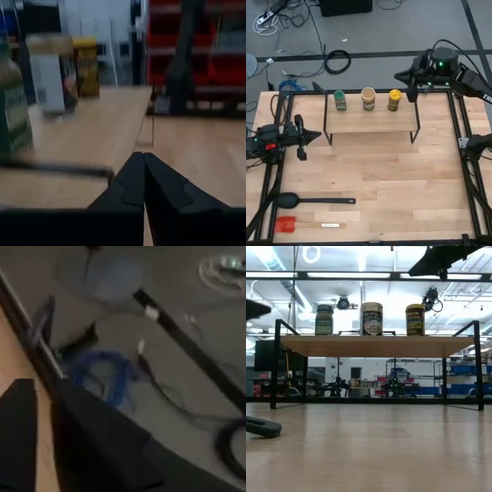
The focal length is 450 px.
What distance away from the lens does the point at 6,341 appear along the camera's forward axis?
0.610m

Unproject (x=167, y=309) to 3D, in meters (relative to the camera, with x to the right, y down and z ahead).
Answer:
(0.178, -0.256, 2.048)

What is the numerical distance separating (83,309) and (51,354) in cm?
134.3

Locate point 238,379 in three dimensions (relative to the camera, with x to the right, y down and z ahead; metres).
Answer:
(0.400, 0.032, 1.832)

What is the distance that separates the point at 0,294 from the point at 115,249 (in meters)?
1.723

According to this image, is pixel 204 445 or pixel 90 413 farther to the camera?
pixel 204 445

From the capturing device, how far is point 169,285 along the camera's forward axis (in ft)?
7.124

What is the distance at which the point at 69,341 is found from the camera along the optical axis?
5.825 feet

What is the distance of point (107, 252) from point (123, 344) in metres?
0.614

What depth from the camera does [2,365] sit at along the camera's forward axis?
0.575 metres

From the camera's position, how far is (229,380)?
5.960 feet

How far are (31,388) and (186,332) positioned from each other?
189.6cm

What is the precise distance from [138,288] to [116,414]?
2.044m

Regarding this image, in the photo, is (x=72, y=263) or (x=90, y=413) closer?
(x=90, y=413)

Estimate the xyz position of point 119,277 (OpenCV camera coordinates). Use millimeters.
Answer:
(-18, -410, 2082)

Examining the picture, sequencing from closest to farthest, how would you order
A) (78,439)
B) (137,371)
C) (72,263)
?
(78,439), (137,371), (72,263)

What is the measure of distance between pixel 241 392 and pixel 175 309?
46.8cm

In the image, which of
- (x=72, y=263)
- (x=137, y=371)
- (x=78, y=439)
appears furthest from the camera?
(x=72, y=263)

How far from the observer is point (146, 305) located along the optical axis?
6.676ft

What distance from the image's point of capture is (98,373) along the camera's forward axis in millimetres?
1685

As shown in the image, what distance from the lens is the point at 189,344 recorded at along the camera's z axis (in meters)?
1.915

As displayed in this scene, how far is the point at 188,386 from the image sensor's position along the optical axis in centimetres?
175.3

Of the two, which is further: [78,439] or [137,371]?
[137,371]
